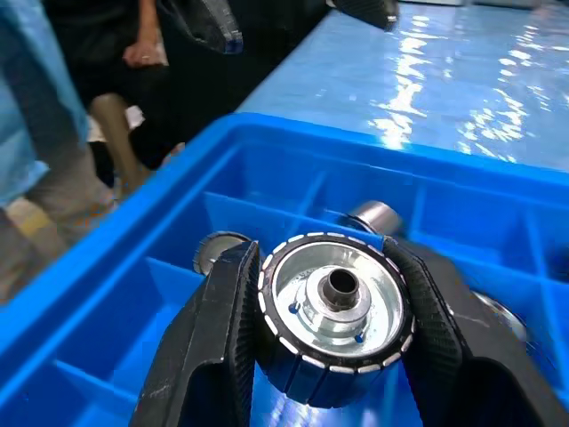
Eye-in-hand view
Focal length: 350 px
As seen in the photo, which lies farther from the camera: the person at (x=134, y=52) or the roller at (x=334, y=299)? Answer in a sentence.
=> Given the person at (x=134, y=52) and the roller at (x=334, y=299), the farther one from the lens is the person.
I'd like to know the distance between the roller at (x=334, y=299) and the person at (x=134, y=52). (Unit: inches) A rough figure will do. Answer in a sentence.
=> The vector from the roller at (x=334, y=299) to the person at (x=134, y=52) has a length of 40in.
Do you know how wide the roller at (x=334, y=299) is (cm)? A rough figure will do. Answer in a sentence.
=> The roller at (x=334, y=299) is approximately 3cm in width.
